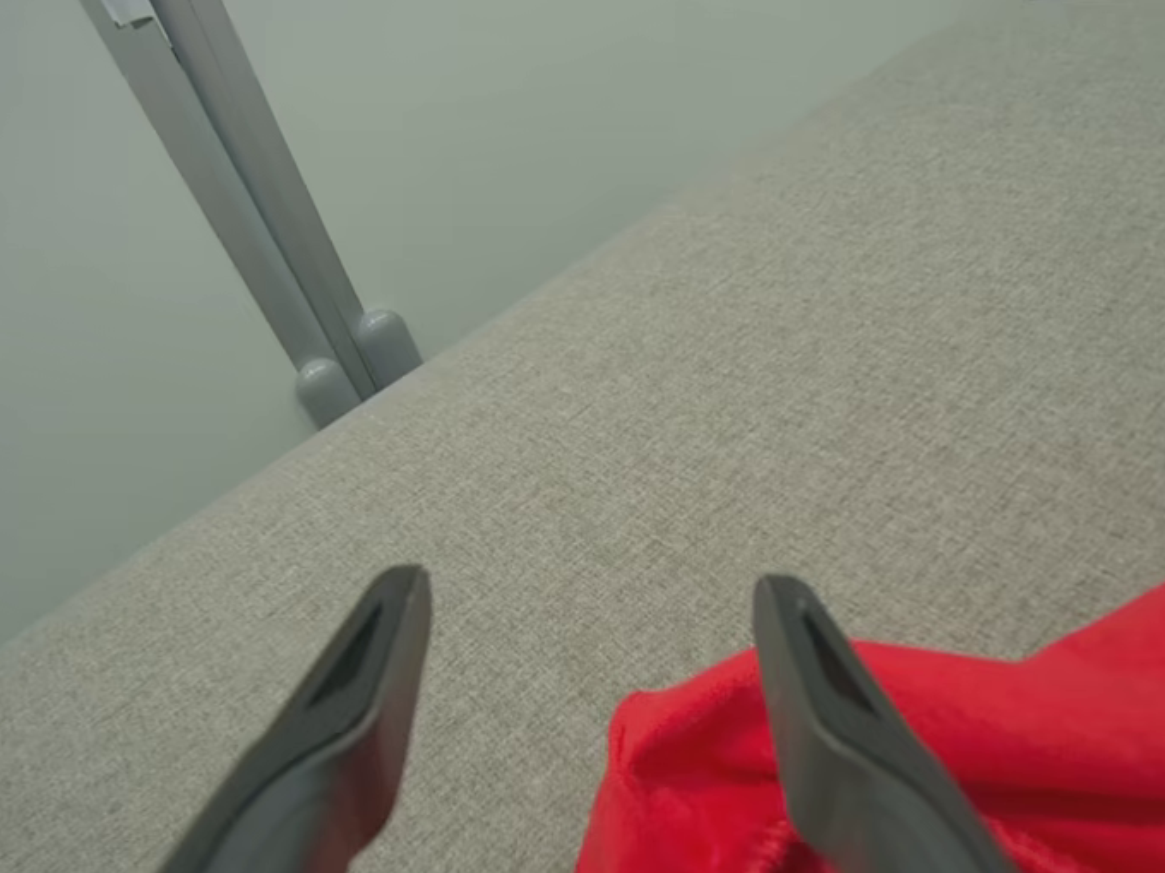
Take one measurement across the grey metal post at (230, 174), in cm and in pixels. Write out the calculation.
True size: about 6.7 cm
Opposite edges: (193, 196), (286, 144)
Size in the image = sqrt((286 - 193)^2 + (196 - 144)^2) = 107 px
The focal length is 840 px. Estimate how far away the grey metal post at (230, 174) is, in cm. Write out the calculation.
Distance from the camera = focal length * true size / size in the image = 840 * 6.7 / 107 = 52.6 cm
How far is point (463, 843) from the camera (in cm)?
18.0
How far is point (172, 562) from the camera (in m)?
0.272
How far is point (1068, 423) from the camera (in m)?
0.218
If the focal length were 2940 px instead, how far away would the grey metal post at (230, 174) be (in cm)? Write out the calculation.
Distance from the camera = focal length * true size / size in the image = 2940 * 6.7 / 107 = 184.1 cm
